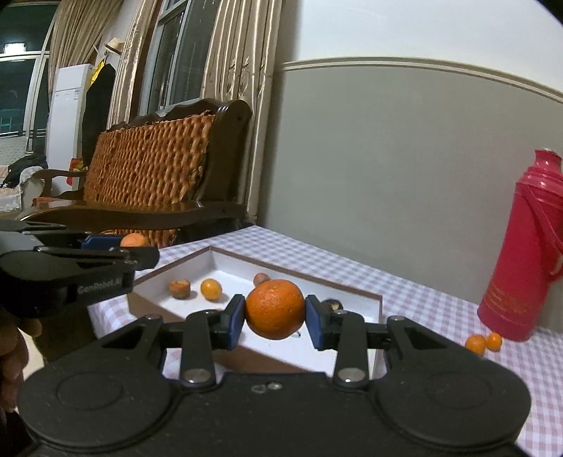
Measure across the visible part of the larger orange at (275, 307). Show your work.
True size ≈ 3.2 cm
Endpoints: (275, 279), (275, 339)
Apparent size = 339 − 279 = 60 px
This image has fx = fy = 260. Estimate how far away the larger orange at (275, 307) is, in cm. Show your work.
Depth = focal length × true size / apparent size = 260 × 3.2 / 60 = 13.9 cm
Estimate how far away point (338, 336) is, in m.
0.094
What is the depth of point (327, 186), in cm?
71.9
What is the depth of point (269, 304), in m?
0.128
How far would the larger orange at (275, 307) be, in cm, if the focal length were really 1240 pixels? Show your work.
Depth = focal length × true size / apparent size = 1240 × 3.2 / 60 = 66.1 cm
